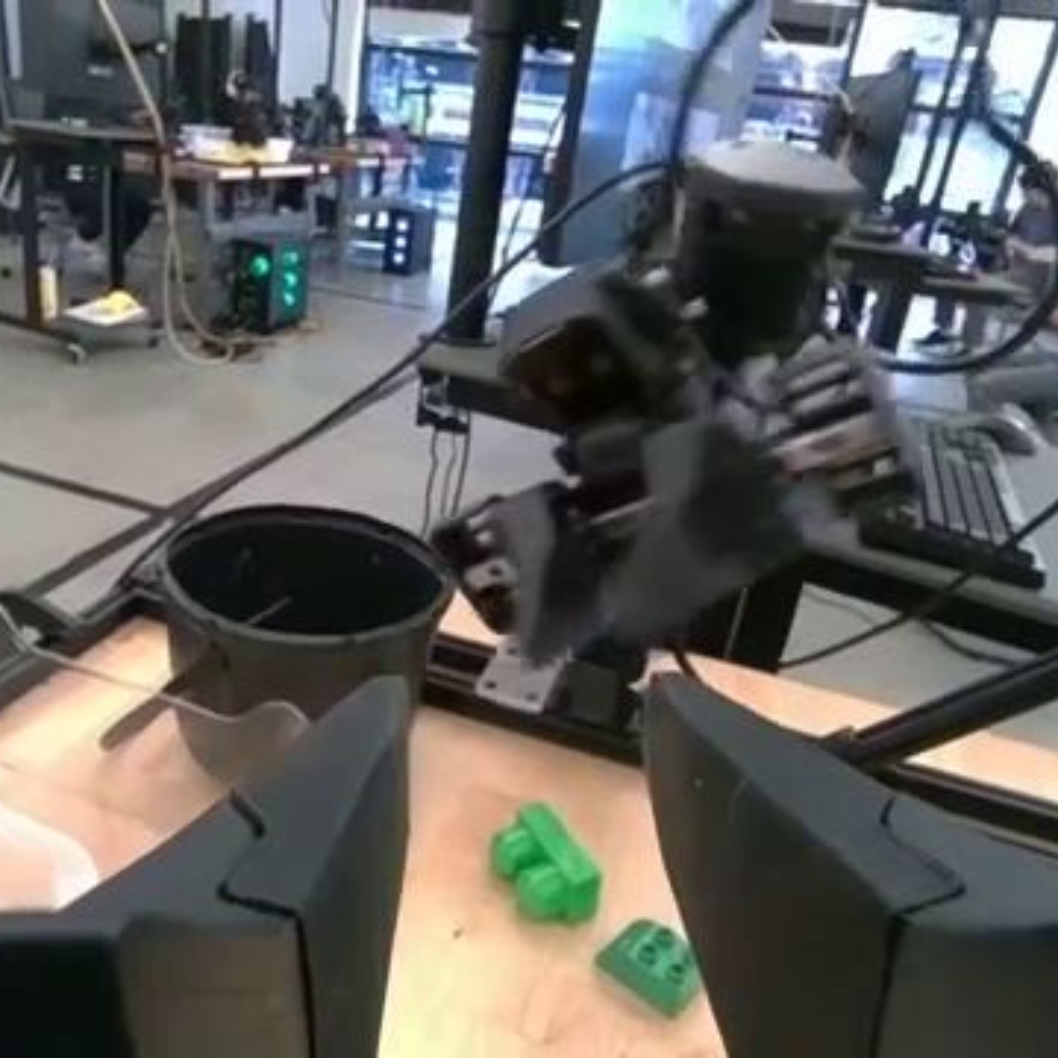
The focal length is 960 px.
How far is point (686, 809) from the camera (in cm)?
9.1
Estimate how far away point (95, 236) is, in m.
4.35
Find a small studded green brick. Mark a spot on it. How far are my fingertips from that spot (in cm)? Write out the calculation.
Where the fingertips would meet: pixel (522, 705), depth ≈ 11.0 cm
Small studded green brick: pixel (539, 862), depth ≈ 53.6 cm
Forward = object depth − fingertip depth = 53.6 − 11.0 = 42.6 cm
Right of the fingertips ≈ 4.9 cm
Down from the fingertips ≈ 16.3 cm
Distance = √(forward² + right² + down²) = √(42.6² + 4.9² + 16.3²) = 45.9 cm
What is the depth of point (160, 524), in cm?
275.0
